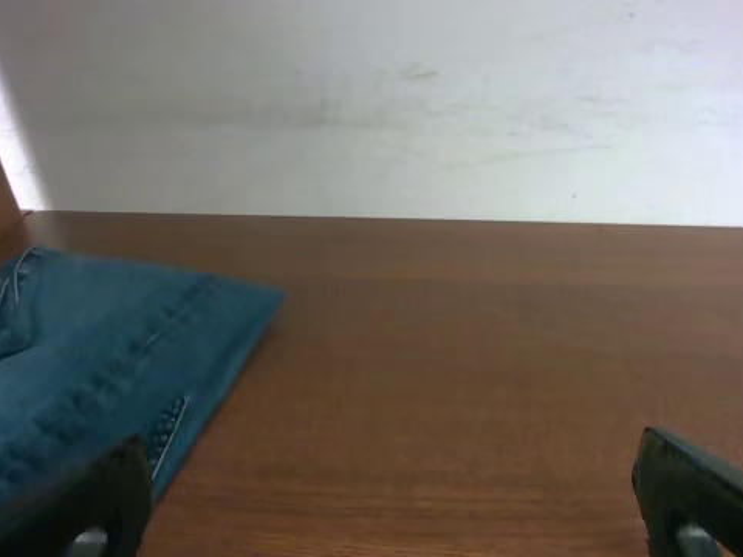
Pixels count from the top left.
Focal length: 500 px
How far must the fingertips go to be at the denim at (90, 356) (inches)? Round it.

roughly 12 in

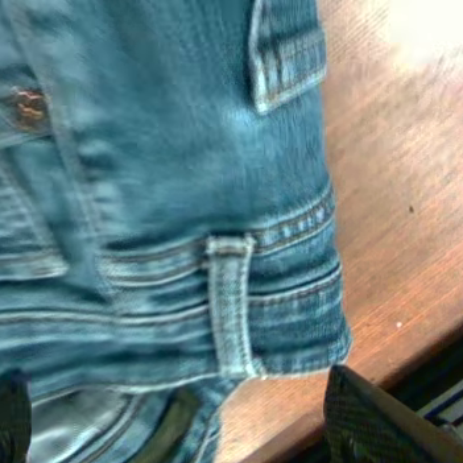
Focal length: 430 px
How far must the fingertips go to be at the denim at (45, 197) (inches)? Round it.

roughly 3 in

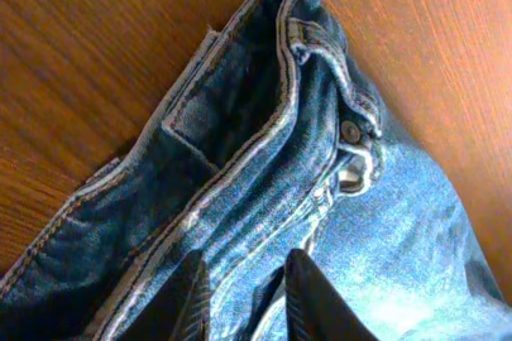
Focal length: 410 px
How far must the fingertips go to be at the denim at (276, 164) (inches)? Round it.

roughly 2 in

